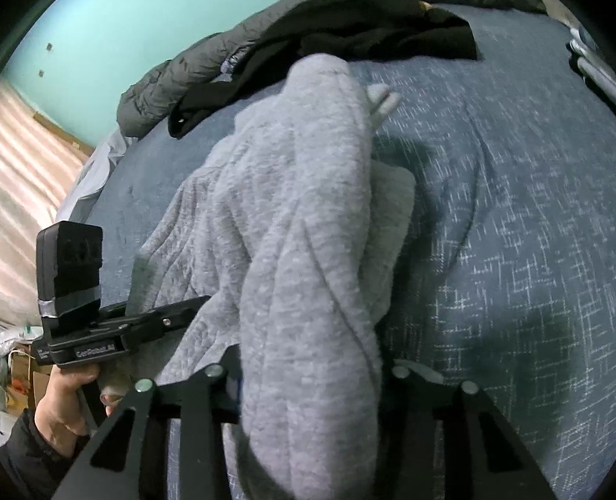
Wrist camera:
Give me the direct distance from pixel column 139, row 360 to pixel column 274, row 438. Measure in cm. 17.0 cm.
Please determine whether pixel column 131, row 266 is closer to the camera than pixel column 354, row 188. No.
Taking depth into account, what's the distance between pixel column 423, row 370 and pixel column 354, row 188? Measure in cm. 7.6 cm.
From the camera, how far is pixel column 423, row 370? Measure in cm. 7.8 cm.
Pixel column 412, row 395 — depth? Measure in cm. 6.2 cm.
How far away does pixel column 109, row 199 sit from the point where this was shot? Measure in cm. 63.9 cm.
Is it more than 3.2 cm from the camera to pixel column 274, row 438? Yes.
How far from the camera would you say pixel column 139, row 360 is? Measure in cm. 15.5 cm.
